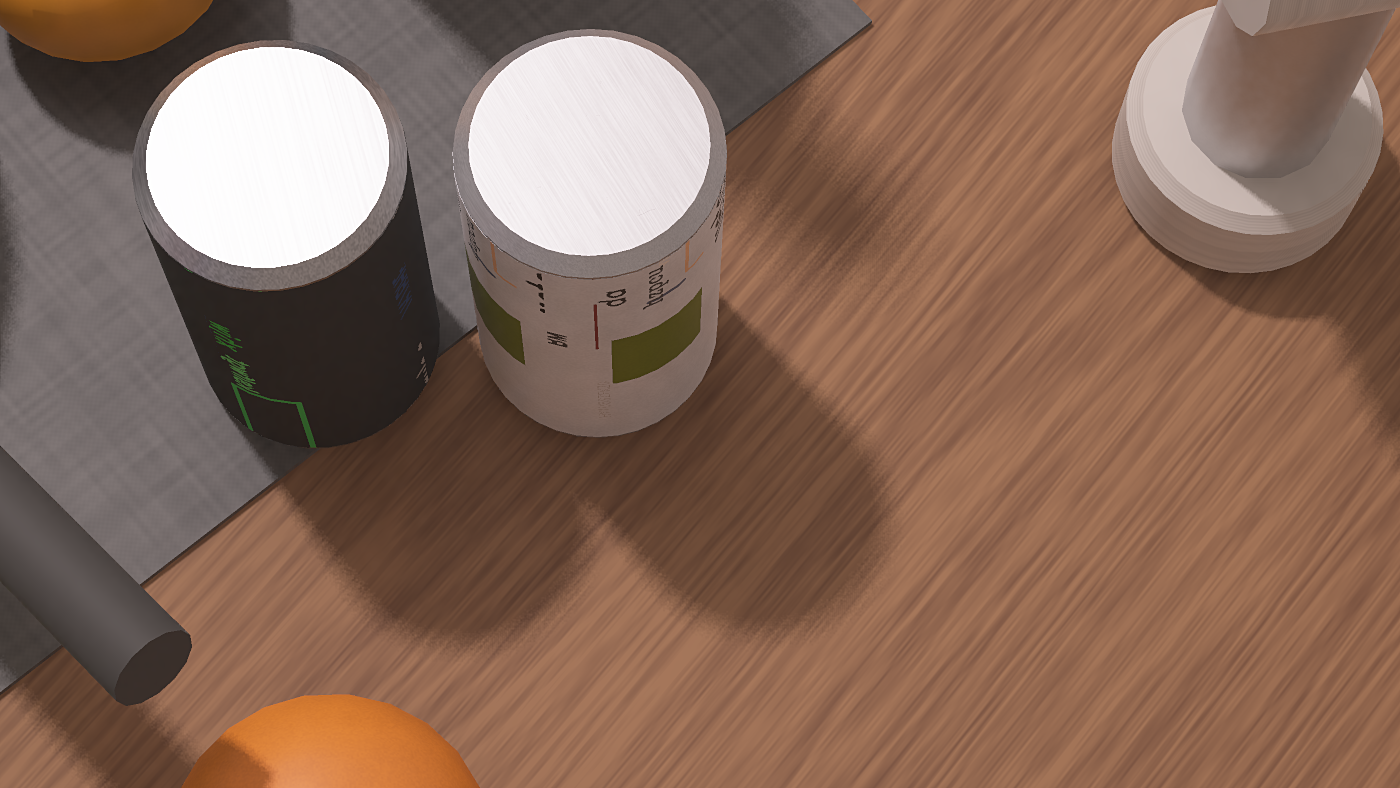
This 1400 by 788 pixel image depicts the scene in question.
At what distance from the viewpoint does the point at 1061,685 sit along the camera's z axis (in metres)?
0.779

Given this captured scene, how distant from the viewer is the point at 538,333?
28.72 inches

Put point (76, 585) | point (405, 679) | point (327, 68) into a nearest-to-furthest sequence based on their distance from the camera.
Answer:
point (76, 585) → point (327, 68) → point (405, 679)

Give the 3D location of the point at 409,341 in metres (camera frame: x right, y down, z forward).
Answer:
(-0.076, -0.014, 0.761)

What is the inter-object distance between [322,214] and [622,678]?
6.45 inches

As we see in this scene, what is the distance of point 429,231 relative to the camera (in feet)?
2.690

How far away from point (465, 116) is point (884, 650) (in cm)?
19.1

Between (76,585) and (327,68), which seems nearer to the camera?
(76,585)

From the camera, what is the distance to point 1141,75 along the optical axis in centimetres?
80.6

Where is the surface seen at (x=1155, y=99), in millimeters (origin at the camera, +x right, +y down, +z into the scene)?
(126, -81, 801)

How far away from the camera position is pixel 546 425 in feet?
2.607

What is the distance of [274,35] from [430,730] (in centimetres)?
22.9

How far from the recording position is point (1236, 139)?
777 mm

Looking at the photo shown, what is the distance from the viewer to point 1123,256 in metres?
0.823

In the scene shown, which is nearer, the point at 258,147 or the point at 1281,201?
the point at 258,147

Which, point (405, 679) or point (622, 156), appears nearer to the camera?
point (622, 156)

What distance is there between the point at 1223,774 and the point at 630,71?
0.247 meters

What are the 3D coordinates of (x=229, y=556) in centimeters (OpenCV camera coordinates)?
(-12.8, 4.4, 78.8)

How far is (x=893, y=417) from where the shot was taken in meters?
0.805

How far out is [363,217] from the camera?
27.10 inches

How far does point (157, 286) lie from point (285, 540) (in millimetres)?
83

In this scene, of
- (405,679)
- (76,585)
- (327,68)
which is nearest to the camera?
(76,585)

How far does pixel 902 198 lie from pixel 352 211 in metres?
0.198
